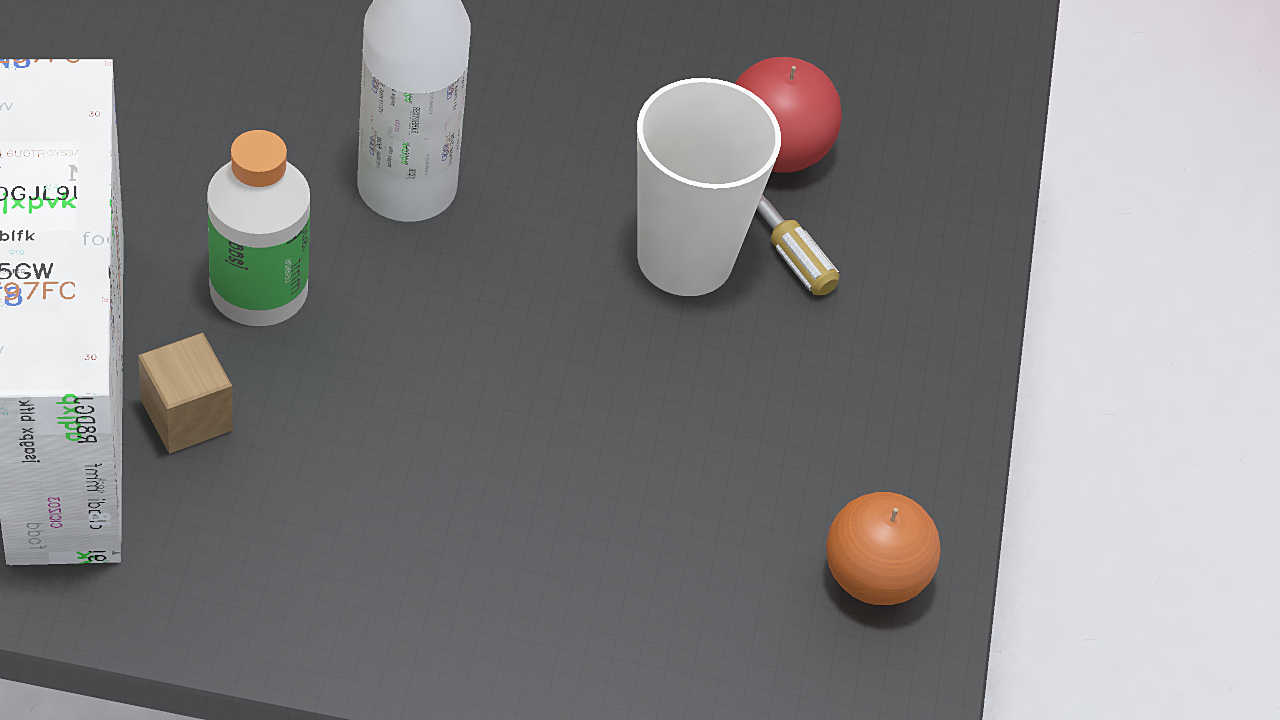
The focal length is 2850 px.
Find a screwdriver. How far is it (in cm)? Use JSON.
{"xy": [800, 251], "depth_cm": 169.1}
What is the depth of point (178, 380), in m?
1.556
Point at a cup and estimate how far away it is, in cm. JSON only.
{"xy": [707, 150], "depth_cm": 167.3}
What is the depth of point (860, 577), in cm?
153.7
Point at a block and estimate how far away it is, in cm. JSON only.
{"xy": [186, 392], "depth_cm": 155.2}
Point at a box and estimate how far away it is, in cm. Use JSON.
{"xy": [60, 313], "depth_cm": 143.8}
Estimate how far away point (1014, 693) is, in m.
2.256
